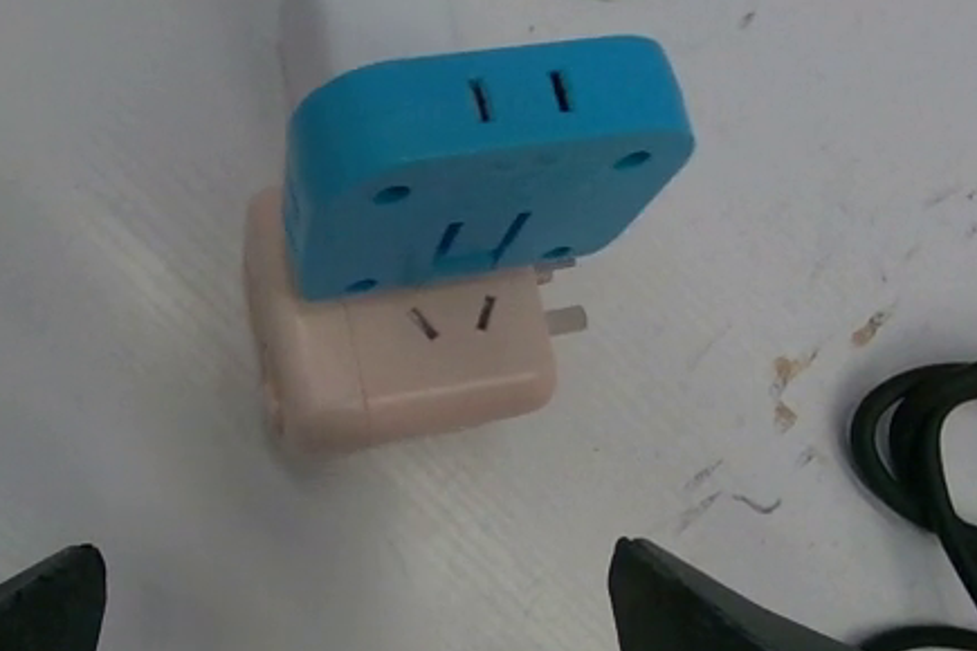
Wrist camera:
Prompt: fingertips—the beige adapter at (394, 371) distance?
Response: Straight-line range from the fingertips to the beige adapter at (394, 371): 4.4 cm.

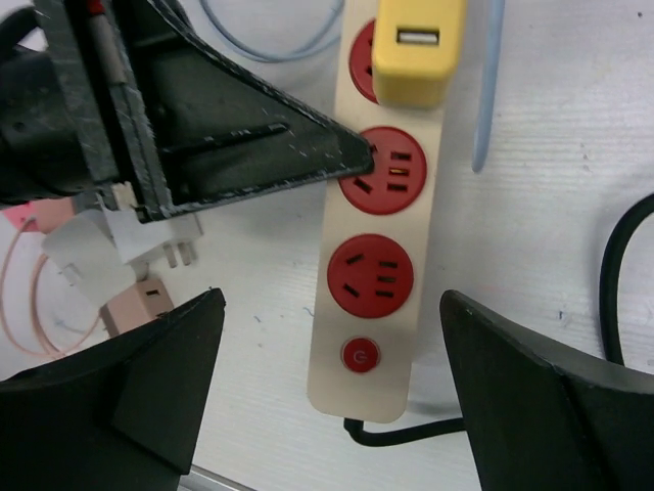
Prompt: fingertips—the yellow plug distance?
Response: Straight-line range from the fingertips to the yellow plug: 8.7 cm.

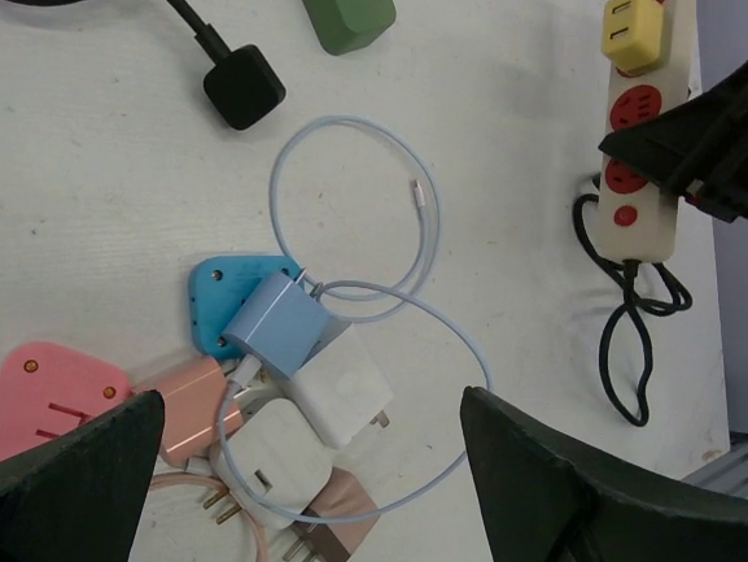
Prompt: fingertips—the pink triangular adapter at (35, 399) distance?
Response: Straight-line range from the fingertips to the pink triangular adapter at (35, 399): 15.1 cm.

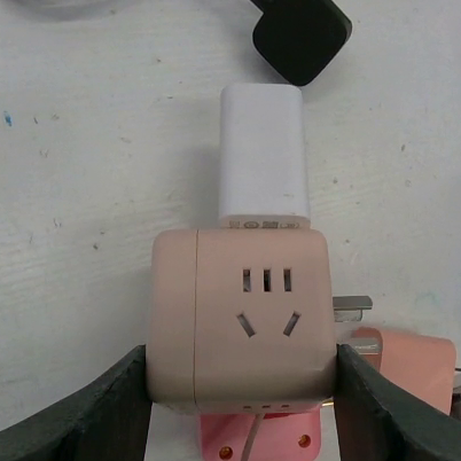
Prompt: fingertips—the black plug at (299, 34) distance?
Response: Straight-line range from the fingertips to the black plug at (299, 34): 13.8 cm.

